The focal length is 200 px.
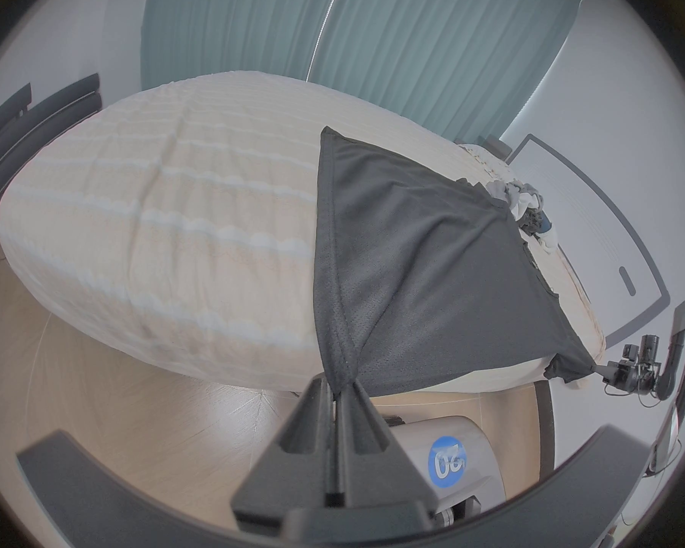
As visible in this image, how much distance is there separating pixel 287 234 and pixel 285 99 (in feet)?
1.877

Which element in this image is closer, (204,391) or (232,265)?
(232,265)

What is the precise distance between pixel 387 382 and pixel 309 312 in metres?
0.078

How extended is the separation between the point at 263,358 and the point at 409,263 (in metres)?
0.157

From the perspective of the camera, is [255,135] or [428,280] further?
[255,135]

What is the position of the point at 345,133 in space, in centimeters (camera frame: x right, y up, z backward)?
(0.9, 31.6, -38.8)

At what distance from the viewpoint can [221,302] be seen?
12.8 cm

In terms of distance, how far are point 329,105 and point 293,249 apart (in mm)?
653

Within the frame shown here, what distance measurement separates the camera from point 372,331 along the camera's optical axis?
144mm

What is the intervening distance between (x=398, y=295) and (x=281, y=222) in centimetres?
12.5

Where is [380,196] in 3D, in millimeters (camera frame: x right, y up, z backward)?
(47, 95, -229)

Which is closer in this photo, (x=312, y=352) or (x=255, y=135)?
(x=312, y=352)

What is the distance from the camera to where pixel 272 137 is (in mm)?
270

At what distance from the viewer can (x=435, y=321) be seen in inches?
6.61

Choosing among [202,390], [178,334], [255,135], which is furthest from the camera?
[202,390]

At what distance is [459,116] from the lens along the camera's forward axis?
3.976ft

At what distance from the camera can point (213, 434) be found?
1.067 feet

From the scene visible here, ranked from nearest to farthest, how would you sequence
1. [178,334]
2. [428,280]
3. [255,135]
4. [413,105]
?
[178,334] → [428,280] → [255,135] → [413,105]

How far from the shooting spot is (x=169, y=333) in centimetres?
12.7

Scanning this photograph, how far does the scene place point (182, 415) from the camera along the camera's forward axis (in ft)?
1.038

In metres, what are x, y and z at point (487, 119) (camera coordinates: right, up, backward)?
(1.246, 1.302, -1.177)

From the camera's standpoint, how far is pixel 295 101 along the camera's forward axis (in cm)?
46.2

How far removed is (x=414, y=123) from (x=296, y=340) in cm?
134.9
